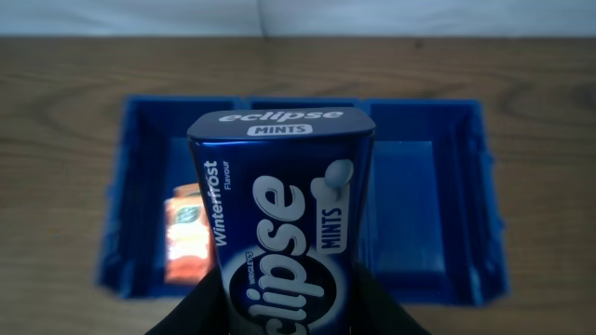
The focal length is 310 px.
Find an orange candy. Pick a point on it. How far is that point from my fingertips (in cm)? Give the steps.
Where the fingertips would meet: at (297, 264), depth ≈ 9.9 cm
Orange candy: at (184, 239), depth ≈ 25.1 cm
Ahead = object depth − fingertip depth = 25.1 − 9.9 = 15.2 cm
Right of the fingertips ≈ -9.2 cm
Down from the fingertips ≈ 2.7 cm
Total distance = √(ahead² + right² + down²) = √(15.2² + (-9.2)² + 2.7²) = 18.0 cm
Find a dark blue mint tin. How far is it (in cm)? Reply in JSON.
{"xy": [278, 167], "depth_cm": 5.9}
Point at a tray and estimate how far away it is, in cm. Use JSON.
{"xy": [428, 111], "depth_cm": 26.5}
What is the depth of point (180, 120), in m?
0.282
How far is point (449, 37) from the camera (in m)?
0.365
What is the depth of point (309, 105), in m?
0.260
